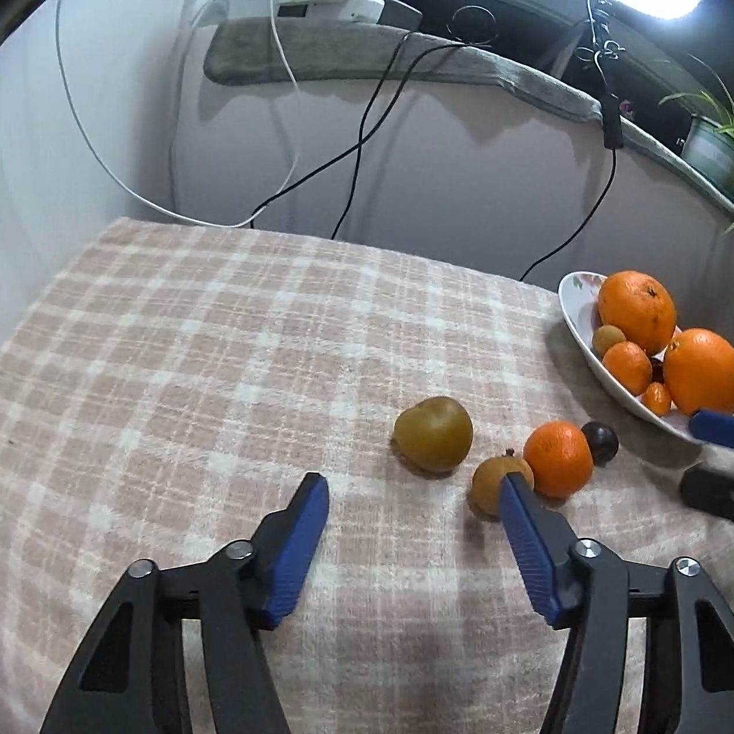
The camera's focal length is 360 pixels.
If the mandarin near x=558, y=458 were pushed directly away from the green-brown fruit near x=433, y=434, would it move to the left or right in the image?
right
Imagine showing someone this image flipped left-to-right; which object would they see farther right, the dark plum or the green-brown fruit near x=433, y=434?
the green-brown fruit
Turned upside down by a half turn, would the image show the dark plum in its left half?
yes
